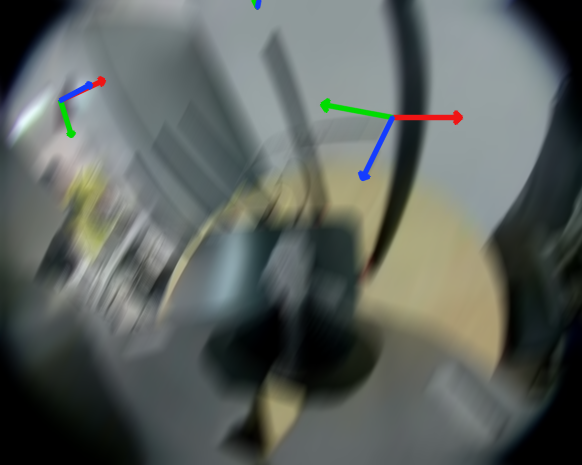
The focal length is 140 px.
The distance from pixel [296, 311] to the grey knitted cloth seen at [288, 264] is 0.034 m.
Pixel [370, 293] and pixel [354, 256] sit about 0.054 m from each other.
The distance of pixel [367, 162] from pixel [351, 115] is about 0.119 m.
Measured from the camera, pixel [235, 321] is 0.060 m away.
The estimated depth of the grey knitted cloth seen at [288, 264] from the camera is 0.101 m.
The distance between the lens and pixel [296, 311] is 0.089 m.
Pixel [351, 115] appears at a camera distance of 0.252 m.
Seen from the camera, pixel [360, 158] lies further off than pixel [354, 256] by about 0.177 m.
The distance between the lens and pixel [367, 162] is 0.293 m.
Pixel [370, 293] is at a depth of 0.131 m.
